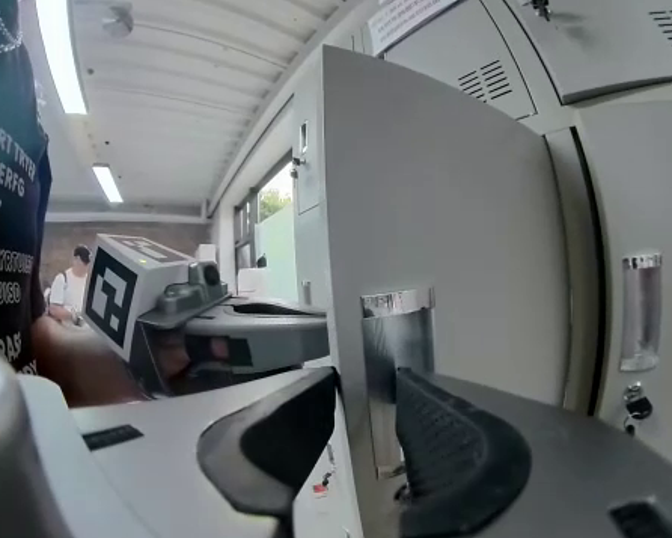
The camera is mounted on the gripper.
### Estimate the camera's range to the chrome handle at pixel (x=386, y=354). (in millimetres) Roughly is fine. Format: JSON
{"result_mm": 99}

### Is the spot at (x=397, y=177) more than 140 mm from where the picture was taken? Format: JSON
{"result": false}

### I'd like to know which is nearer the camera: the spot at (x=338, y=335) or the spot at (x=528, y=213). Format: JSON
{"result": "spot at (x=338, y=335)"}

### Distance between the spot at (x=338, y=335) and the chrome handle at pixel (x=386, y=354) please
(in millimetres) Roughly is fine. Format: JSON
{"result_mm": 25}

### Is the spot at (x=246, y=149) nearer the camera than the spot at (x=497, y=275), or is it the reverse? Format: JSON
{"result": "spot at (x=497, y=275)"}

